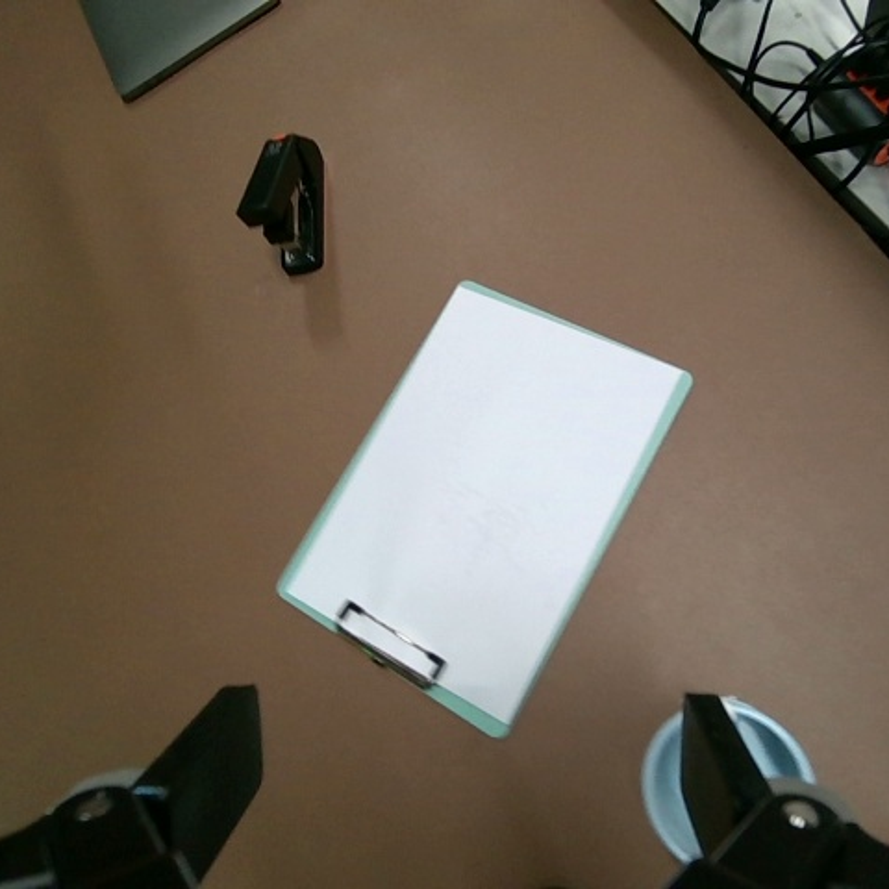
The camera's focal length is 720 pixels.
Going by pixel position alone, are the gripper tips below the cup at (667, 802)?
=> no
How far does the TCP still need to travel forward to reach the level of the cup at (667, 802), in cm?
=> 23.4
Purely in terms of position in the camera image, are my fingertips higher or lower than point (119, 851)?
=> higher
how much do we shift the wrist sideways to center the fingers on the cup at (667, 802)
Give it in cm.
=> 9.7 right
